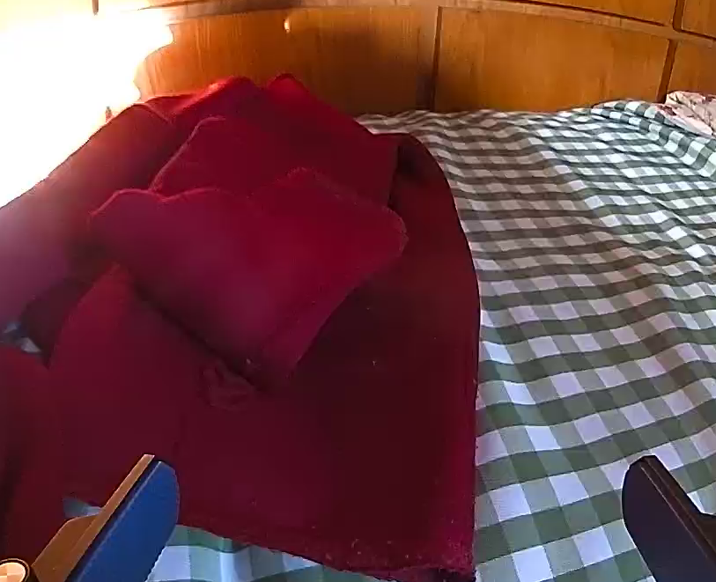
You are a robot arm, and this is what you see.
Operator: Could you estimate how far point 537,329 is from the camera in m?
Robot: 0.302
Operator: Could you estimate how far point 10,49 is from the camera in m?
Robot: 0.508
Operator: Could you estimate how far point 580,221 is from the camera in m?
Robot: 0.425
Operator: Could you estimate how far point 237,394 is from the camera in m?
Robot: 0.221
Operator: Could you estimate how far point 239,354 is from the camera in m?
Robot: 0.225
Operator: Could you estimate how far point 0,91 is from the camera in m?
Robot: 0.534
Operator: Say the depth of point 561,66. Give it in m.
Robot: 0.670
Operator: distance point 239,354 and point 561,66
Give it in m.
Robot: 0.647
